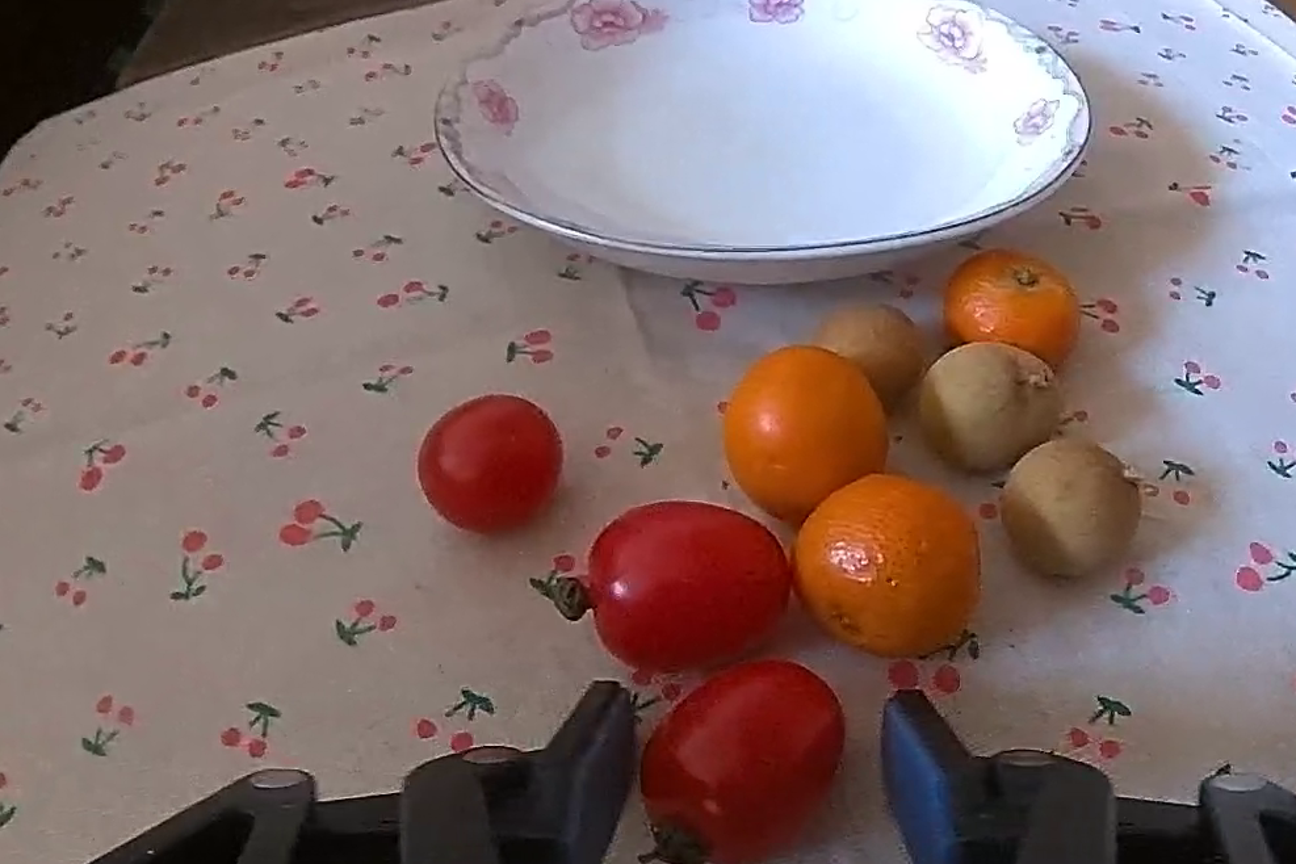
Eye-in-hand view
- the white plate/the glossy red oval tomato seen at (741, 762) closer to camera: the glossy red oval tomato
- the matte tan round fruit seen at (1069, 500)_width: 2.6 cm
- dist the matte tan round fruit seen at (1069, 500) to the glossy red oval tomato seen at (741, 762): 7.9 cm
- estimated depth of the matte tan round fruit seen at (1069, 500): 17.7 cm
